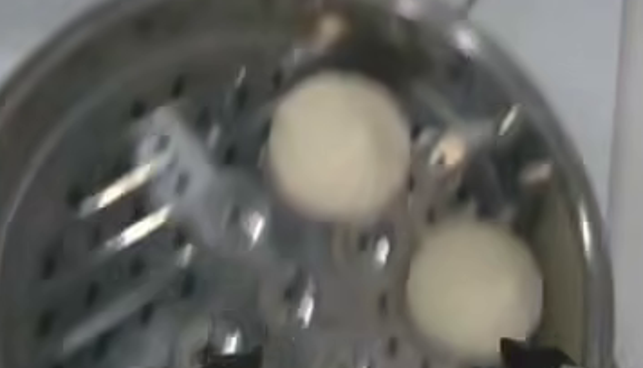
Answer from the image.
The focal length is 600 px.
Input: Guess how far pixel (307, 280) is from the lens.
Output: 12.7 inches
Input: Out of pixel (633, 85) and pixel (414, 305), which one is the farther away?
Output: pixel (633, 85)
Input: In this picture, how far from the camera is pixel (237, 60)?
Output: 13.2 inches
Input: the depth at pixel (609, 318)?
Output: 11.1 inches
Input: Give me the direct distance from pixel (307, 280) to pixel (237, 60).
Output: 5.0 inches
